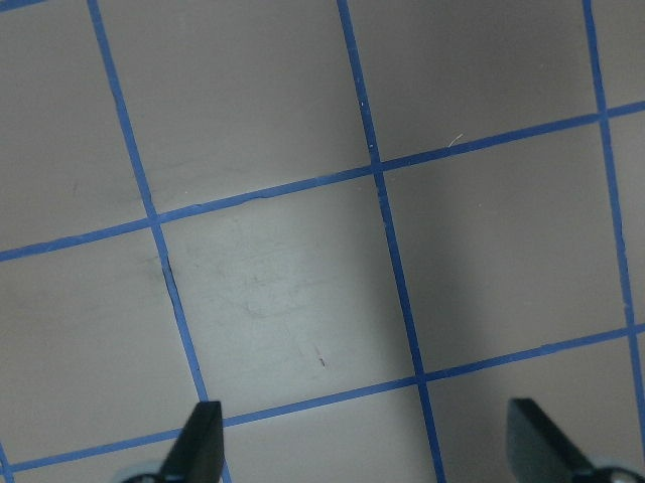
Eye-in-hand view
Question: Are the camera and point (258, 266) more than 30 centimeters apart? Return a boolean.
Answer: True

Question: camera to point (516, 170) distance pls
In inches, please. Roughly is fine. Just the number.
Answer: 19

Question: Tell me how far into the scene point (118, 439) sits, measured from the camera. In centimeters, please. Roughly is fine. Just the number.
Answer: 53

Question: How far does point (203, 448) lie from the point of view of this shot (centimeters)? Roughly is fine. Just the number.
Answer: 12

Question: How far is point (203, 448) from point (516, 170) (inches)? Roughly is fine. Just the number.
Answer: 18

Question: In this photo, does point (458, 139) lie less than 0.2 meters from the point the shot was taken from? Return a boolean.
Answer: False

